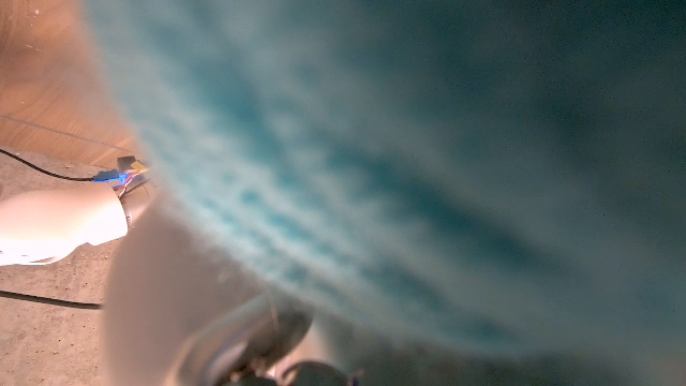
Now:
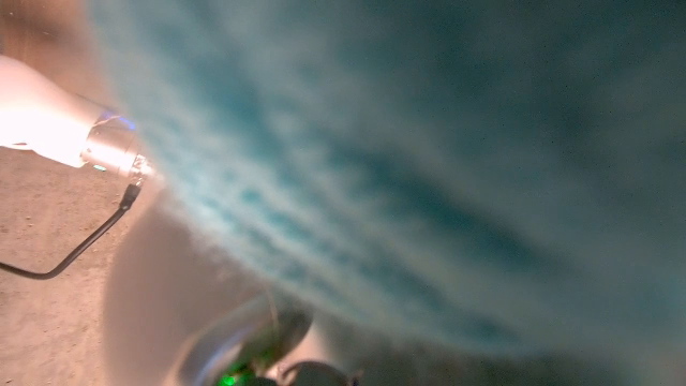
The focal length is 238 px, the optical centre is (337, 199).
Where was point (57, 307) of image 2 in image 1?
out of view
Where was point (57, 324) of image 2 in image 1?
out of view
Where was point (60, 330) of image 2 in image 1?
out of view
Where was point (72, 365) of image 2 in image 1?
out of view
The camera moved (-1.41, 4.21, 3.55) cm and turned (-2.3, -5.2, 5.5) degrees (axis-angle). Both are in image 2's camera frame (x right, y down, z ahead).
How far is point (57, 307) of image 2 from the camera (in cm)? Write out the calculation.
Same point in image 1: out of view, so can't triangulate
Estimated depth ≈ 67.3 cm
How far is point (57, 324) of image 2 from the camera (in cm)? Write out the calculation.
Same point in image 1: out of view, so can't triangulate
Estimated depth ≈ 66.7 cm
